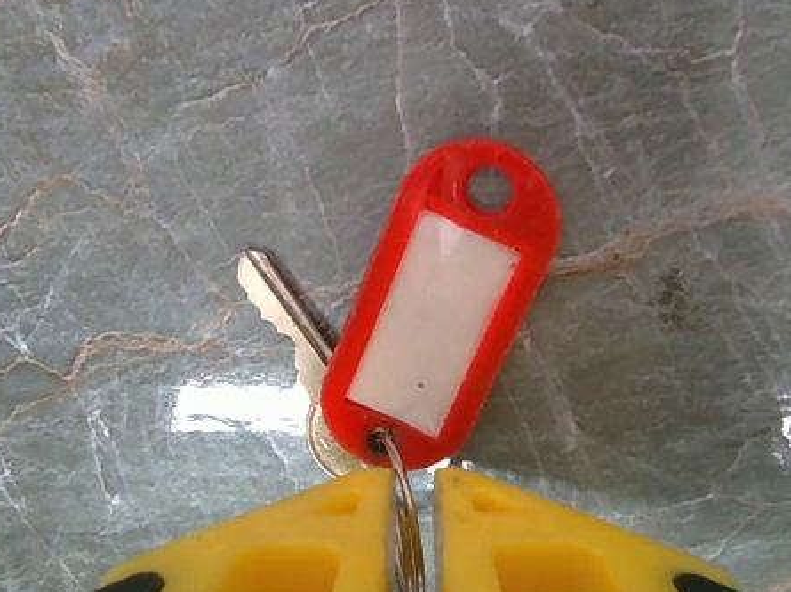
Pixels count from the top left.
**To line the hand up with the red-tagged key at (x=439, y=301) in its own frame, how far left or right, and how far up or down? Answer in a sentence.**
The sideways and vertical offset from the gripper's axis to the red-tagged key at (x=439, y=301) is 0.3 cm right and 2.4 cm up.

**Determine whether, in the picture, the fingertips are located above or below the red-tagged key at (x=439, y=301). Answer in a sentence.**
In the picture, the fingertips are below the red-tagged key at (x=439, y=301).

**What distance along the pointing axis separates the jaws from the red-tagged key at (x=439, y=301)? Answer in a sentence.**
The approach-axis offset between the TCP and the red-tagged key at (x=439, y=301) is 1.1 cm.

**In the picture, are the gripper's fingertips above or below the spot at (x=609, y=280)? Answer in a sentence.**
In the picture, the gripper's fingertips are below the spot at (x=609, y=280).

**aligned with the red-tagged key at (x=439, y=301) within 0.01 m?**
no

